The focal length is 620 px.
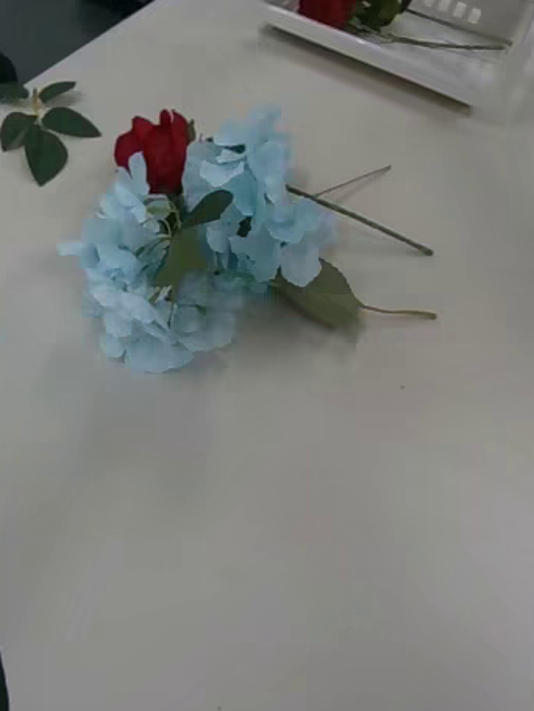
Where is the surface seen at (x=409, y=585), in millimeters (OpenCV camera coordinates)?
(94, 152, 404)

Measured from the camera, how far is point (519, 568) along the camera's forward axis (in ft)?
1.394

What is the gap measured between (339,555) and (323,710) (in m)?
0.091

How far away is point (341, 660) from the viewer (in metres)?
0.369

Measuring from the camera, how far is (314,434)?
1.503ft

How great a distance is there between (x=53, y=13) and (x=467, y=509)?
2.399 metres

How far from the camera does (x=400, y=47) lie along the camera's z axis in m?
0.850

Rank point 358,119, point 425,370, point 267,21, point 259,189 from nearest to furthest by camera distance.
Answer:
point 259,189 < point 425,370 < point 358,119 < point 267,21

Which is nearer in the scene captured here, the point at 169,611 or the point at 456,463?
the point at 169,611

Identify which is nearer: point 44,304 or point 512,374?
point 44,304

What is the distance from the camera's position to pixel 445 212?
65.1cm

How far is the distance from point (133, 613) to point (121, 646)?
0.019 meters

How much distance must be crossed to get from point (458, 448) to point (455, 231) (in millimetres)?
263

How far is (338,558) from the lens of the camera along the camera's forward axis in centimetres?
40.5

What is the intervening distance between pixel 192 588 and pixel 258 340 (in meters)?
0.202

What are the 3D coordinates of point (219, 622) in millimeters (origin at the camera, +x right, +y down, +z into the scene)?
(-28, 160, 369)

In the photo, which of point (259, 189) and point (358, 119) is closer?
point (259, 189)

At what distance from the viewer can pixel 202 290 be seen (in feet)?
1.668

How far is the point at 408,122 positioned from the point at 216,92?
0.782 ft

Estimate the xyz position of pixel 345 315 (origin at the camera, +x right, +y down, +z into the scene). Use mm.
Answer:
(68, -34, 526)

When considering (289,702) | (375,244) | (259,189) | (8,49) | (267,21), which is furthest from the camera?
(8,49)

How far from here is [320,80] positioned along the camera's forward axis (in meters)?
0.768

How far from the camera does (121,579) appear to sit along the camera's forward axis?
0.373 m
